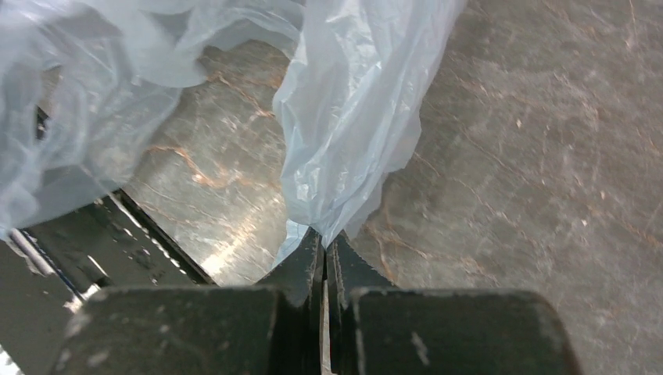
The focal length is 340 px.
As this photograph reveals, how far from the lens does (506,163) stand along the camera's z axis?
0.235 meters

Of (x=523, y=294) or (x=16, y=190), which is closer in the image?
(x=523, y=294)

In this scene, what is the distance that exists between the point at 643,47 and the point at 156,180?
1.223 feet

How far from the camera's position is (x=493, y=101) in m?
0.246

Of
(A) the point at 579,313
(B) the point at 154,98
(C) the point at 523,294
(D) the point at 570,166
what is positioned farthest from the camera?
(B) the point at 154,98

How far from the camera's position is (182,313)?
0.032 metres

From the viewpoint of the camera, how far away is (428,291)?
0.034 metres

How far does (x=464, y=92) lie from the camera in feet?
0.815

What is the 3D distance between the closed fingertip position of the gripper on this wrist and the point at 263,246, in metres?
0.095

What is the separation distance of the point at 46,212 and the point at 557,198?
0.358 m

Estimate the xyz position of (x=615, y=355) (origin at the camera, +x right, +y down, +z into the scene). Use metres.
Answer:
(0.176, 0.103, 0.206)

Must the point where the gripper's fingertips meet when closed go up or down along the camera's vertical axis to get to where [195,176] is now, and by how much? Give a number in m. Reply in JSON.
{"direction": "up", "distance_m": 0.025}

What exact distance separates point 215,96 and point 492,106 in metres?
0.207

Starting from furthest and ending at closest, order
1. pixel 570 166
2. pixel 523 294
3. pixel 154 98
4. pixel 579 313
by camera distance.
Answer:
pixel 154 98
pixel 570 166
pixel 579 313
pixel 523 294

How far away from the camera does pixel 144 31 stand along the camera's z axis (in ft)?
0.832

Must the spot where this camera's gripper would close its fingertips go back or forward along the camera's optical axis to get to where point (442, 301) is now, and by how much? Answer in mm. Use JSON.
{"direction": "back", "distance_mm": 117}

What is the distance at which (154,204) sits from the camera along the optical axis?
0.241m

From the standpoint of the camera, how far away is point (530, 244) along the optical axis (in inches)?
8.77

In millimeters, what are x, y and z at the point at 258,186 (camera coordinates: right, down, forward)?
(-51, -2, 240)

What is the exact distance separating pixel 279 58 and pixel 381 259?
16.9 centimetres

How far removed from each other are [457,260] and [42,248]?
11.28 inches

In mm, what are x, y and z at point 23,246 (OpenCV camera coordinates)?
(-215, 41, 235)

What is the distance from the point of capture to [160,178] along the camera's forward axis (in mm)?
245

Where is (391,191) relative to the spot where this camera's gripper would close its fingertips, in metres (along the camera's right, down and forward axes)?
(0.044, -0.015, 0.086)

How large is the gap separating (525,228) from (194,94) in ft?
0.843

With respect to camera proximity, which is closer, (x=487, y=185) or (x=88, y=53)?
(x=487, y=185)

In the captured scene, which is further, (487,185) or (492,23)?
(492,23)
